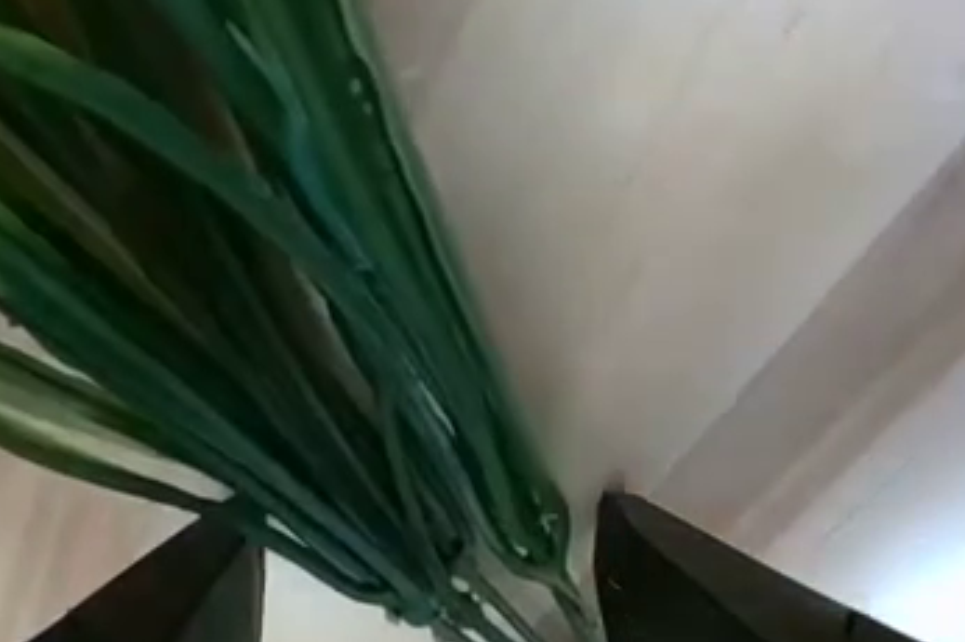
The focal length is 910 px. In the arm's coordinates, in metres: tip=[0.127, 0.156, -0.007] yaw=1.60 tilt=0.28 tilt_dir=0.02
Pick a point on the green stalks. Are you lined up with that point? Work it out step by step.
Green stalks: at (277, 355)
Spot straight below the gripper: (437, 536)
Offset right in the image ≈ -0.017 m
Offset up in the image ≈ 0.031 m
Image right, in the arm's axes = (cos(yaw), sin(yaw)) = (cos(1.60), sin(1.60)) = (-0.029, 1.000)
Image up, in the arm's axes = (-sin(yaw), cos(yaw)) = (-1.000, -0.029)
Move = offset right · image right + offset up · image up = -0.017 · (-0.029, 1.000) + 0.031 · (-1.000, -0.029) = (-0.031, -0.018) m
New position = tip + move = (0.127, 0.156) + (-0.031, -0.018) = (0.096, 0.138) m
Length of the move = √((-0.031)² + (-0.018)²) = 0.036 m
Lined up (within 0.02 m)? 0.036 ≥ 0.02, so no
